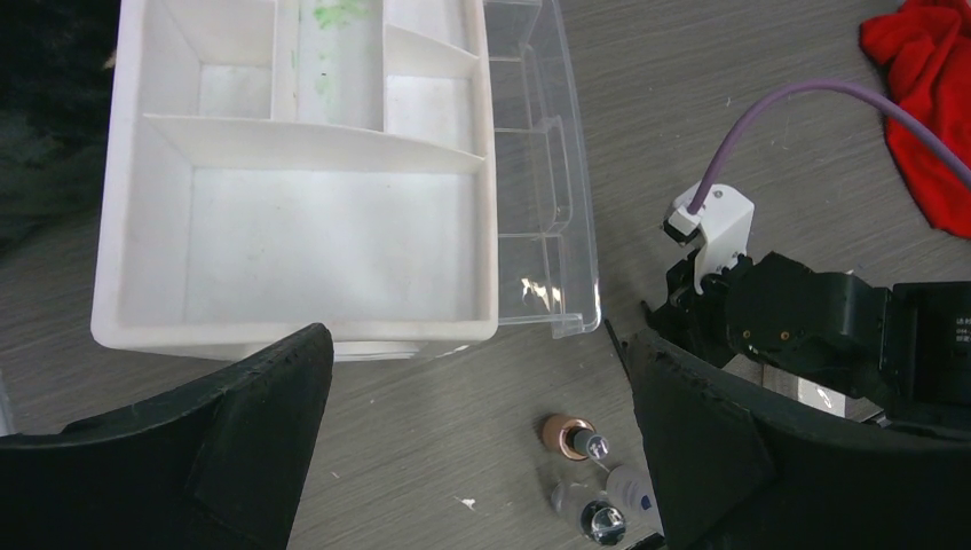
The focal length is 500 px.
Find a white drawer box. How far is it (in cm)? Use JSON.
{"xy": [116, 228], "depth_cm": 19.4}
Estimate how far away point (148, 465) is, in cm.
6.7
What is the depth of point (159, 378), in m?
0.42
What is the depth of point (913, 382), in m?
0.28
